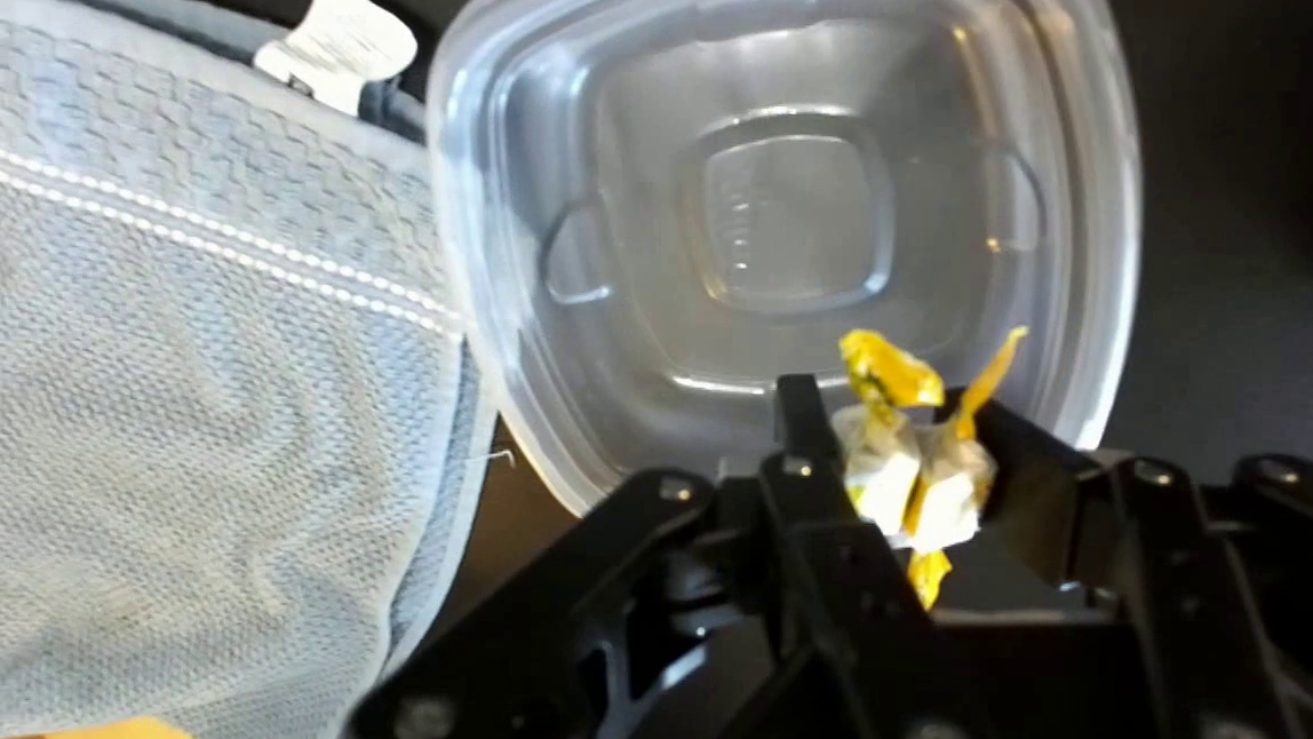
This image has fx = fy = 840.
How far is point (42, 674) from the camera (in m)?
0.366
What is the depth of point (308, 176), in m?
0.254
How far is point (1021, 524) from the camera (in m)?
0.135
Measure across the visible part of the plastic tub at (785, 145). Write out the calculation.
Physical size ≈ 17.3 cm
Edge pixels: (447, 246), (1137, 156)
Size in the image = √((1137 − 447)² + (246 − 156)²) = 696 px
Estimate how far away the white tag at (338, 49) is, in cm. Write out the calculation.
Physical size ≈ 3.2 cm
Edge pixels: (310, 94), (369, 1)
Size in the image = √((369 − 310)² + (94 − 1)²) = 110 px
Distance = focal length × physical size / size in the image = 840 × 3.2 / 110 = 24.4 cm
